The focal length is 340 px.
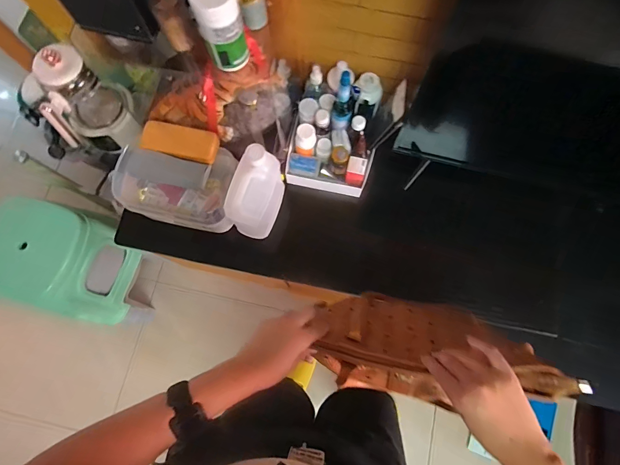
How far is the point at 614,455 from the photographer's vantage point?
3.507 ft

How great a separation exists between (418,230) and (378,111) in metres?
0.506

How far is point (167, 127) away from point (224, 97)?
0.454 feet

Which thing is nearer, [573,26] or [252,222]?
[252,222]

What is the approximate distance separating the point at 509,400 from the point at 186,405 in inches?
13.87

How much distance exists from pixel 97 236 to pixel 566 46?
6.967 feet

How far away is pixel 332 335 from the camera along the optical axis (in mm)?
496

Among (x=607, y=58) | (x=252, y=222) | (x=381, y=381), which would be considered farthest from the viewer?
(x=607, y=58)

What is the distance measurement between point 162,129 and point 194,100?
0.093 m

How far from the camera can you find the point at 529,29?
68.69 inches

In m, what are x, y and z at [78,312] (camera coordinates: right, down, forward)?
(-0.669, 0.233, 0.992)

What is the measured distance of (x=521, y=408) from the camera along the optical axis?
0.362m

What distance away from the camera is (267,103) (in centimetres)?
80.2

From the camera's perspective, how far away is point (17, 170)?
1.055 metres

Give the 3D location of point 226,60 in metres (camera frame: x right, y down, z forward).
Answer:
(-0.132, -0.273, 0.552)

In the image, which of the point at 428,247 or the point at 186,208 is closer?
the point at 186,208

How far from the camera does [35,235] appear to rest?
885mm

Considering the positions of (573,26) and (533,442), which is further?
(573,26)

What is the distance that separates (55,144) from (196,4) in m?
0.697

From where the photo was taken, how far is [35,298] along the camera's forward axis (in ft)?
2.864

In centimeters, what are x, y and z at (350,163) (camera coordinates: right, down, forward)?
(10.0, -16.6, 83.3)

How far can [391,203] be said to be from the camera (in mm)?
1248

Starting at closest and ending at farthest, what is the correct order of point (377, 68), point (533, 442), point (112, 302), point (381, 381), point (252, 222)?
1. point (533, 442)
2. point (381, 381)
3. point (252, 222)
4. point (377, 68)
5. point (112, 302)
